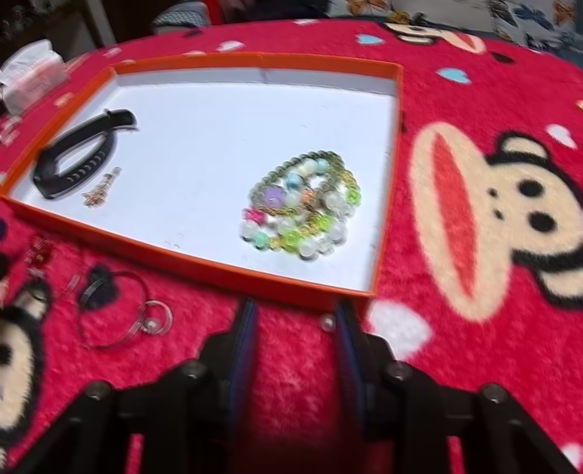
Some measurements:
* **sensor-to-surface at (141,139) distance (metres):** 0.24
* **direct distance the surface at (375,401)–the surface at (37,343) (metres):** 0.19
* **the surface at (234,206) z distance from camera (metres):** 0.19
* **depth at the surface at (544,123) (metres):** 0.20
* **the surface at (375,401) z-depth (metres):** 0.07
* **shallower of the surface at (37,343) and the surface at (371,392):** surface at (371,392)
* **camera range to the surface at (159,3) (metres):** 1.73
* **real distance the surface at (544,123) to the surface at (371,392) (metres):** 0.27
